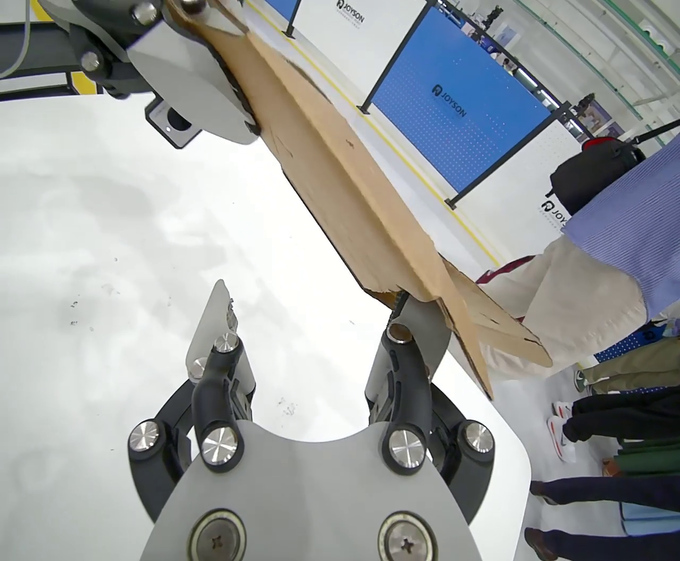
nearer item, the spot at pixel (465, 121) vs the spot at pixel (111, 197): The spot at pixel (111, 197).
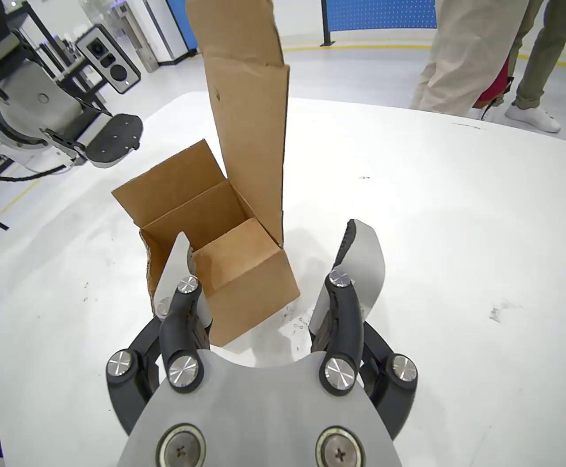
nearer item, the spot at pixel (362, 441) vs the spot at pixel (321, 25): The spot at pixel (362, 441).
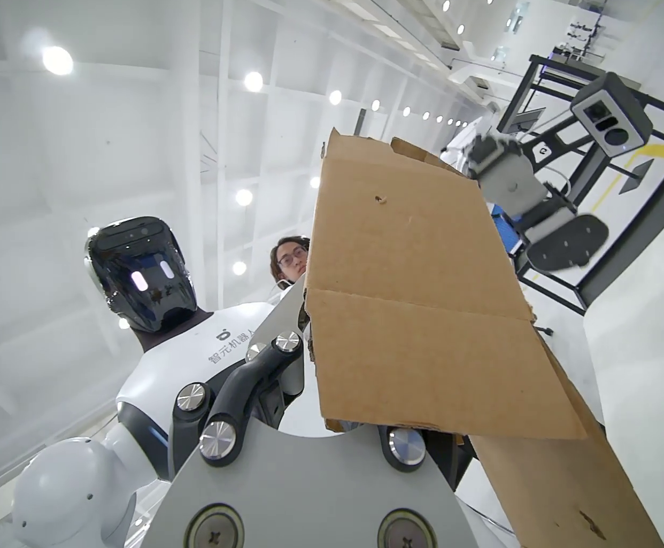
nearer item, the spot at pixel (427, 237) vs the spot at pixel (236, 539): The spot at pixel (236, 539).
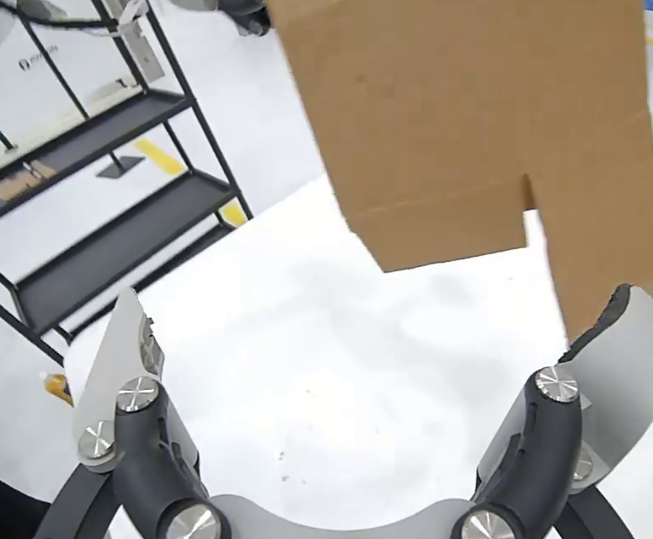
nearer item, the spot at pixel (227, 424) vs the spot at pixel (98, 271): The spot at pixel (227, 424).
